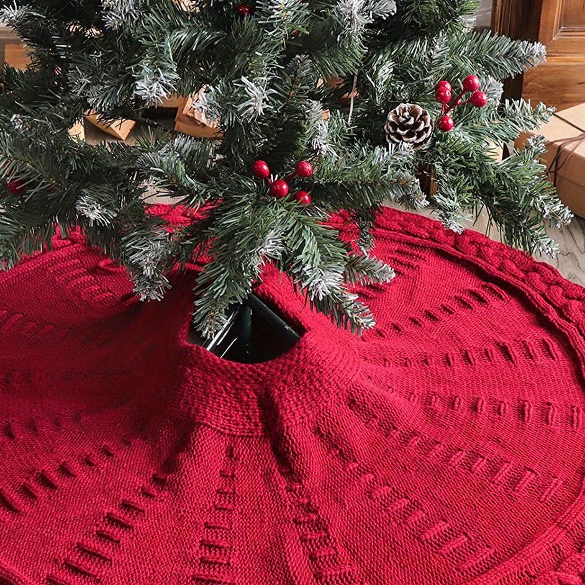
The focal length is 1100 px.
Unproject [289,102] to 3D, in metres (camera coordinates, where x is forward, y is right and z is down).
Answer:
(1.34, 0.00, -0.23)

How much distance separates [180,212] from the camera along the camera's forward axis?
2.04 m

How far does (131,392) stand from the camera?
1566 millimetres

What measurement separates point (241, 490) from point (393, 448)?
0.72ft

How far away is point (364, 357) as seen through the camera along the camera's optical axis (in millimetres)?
1649

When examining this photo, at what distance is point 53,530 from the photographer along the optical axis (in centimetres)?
138

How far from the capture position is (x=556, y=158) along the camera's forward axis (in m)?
2.13

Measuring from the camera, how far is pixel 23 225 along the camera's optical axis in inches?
54.5

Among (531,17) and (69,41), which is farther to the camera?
(531,17)

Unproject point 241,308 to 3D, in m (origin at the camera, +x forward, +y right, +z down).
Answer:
(1.59, -0.07, 0.02)

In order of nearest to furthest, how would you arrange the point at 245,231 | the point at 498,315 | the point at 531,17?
the point at 245,231, the point at 498,315, the point at 531,17

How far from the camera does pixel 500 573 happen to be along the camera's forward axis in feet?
4.34

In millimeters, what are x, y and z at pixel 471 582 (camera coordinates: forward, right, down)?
(1311, 213, 347)

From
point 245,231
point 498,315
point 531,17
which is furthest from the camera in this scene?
point 531,17

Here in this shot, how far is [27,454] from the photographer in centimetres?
149

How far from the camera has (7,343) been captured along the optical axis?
1707 millimetres

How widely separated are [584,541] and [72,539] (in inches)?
25.2

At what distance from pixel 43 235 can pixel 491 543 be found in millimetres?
687

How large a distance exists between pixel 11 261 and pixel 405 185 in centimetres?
51

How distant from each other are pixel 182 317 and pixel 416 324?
409mm

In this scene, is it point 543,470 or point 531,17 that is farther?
point 531,17

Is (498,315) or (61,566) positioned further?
(498,315)

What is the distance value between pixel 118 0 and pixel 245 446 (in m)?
0.60
